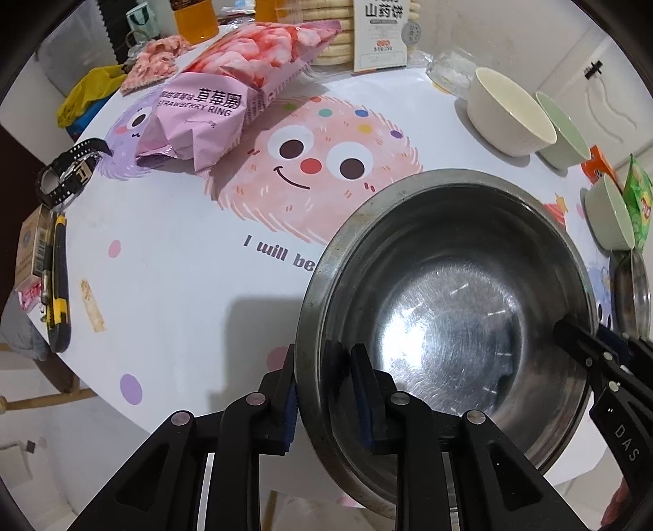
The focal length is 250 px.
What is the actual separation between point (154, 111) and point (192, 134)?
0.052 m

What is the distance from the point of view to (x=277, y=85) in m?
0.141

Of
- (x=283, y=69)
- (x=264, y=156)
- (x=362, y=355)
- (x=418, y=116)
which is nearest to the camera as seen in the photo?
(x=362, y=355)

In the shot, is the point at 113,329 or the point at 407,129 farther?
the point at 407,129

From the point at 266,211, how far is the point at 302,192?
0.029 m

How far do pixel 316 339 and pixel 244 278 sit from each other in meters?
0.088

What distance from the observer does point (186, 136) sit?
0.122 meters

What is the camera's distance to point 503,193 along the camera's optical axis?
0.101 metres

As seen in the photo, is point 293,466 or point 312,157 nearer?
point 293,466

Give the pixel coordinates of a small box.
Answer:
[34,244]

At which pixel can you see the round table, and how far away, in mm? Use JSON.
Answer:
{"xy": [171, 286], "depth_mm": 153}

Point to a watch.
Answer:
(67, 172)

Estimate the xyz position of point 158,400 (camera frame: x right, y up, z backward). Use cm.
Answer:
(-12.1, -8.6, -13.7)

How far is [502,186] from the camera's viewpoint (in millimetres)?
101

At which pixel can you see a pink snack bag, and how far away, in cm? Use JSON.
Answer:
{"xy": [229, 94], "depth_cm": 12.1}

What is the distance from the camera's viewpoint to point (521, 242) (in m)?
0.119

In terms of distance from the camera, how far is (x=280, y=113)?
188mm

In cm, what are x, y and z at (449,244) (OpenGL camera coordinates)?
(7.3, 2.2, -13.5)

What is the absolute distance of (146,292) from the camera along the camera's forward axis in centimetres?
15.1

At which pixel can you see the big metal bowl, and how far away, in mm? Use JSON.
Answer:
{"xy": [449, 310], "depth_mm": 139}

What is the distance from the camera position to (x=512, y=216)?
11.1cm

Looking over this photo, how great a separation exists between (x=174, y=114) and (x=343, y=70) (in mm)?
191
